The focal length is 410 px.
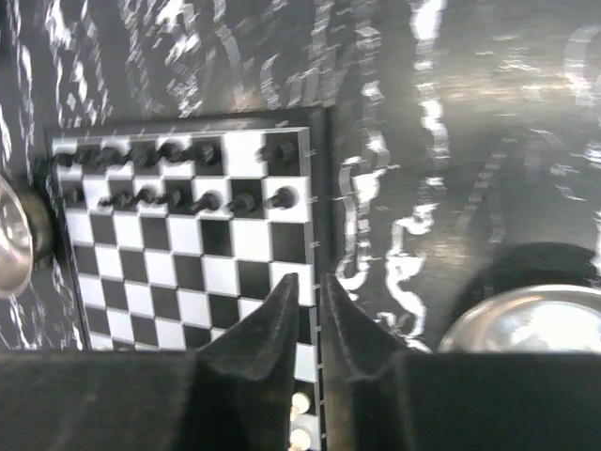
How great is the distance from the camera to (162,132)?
32.0cm

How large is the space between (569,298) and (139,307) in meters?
0.344

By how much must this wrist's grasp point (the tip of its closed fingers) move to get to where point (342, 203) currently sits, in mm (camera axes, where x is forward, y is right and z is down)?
(139, 27, -37)

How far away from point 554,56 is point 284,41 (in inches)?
6.56

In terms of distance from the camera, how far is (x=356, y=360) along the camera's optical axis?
0.236ft

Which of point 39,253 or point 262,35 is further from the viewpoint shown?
point 39,253

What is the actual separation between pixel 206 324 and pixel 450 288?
0.202 meters

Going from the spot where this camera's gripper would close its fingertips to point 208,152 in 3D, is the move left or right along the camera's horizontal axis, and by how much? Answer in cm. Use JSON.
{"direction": "left", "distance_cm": 7.1}

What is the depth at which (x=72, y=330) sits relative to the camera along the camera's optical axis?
18.12 inches

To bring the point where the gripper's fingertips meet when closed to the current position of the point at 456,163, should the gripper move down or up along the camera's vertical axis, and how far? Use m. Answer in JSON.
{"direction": "up", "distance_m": 0.060}

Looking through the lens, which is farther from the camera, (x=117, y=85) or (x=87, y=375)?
(x=117, y=85)

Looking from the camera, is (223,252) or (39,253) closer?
(223,252)

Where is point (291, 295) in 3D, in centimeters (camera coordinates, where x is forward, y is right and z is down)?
(11.9, -0.3, 2.1)

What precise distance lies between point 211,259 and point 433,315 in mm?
175

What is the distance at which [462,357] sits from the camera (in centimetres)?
3.3

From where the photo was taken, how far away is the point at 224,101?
31.0 centimetres

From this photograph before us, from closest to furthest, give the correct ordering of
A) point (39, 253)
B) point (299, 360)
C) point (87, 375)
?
point (87, 375), point (299, 360), point (39, 253)

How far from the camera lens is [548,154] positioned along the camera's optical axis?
228 mm

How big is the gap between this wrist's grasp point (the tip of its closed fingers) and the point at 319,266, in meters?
0.141

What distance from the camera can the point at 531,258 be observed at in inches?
9.61

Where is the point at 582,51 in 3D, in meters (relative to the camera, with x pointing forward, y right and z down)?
(0.211, 0.151, -0.093)

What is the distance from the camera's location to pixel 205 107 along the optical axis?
319mm

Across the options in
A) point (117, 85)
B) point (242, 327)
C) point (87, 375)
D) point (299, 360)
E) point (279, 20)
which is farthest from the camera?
point (117, 85)

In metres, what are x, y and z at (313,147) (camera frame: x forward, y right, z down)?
(0.271, 0.009, -0.052)

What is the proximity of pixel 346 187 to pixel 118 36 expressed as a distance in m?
0.230

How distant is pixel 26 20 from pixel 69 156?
0.134 meters

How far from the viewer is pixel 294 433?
13.12 inches
